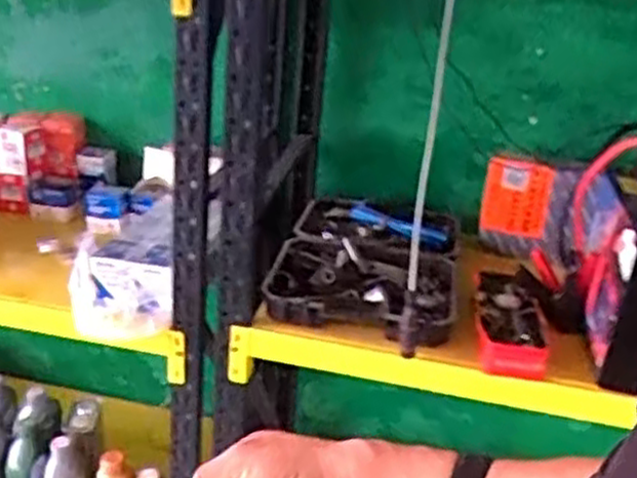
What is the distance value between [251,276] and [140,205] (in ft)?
1.599

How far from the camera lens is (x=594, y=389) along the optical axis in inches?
44.42

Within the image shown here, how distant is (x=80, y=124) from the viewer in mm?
1762

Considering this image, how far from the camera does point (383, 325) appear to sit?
1.174 metres

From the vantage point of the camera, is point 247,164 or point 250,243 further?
point 250,243

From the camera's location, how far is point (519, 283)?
1.265m

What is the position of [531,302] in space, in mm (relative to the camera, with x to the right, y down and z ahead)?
(318, 94, 1227)

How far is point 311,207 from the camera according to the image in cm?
154.9

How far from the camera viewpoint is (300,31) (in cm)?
138.5

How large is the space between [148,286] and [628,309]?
70.8cm

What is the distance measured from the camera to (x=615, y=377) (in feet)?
3.561

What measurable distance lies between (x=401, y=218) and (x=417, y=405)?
503 mm

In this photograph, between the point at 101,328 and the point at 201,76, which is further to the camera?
the point at 101,328

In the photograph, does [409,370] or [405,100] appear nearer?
[409,370]

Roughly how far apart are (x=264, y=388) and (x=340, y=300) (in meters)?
0.523

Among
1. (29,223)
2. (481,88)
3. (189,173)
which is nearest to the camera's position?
(189,173)

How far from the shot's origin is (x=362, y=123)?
1618 mm

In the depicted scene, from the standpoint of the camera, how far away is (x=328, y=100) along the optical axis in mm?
1528

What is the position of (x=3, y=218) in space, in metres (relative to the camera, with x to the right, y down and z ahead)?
(-0.646, -0.041, 1.640)

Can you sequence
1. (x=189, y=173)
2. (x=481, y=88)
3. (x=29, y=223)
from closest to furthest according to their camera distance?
(x=189, y=173) < (x=481, y=88) < (x=29, y=223)

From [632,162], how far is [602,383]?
360 millimetres

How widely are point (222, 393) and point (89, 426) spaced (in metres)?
0.530

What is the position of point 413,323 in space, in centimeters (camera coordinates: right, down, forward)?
(13.1, 11.6, 112.2)
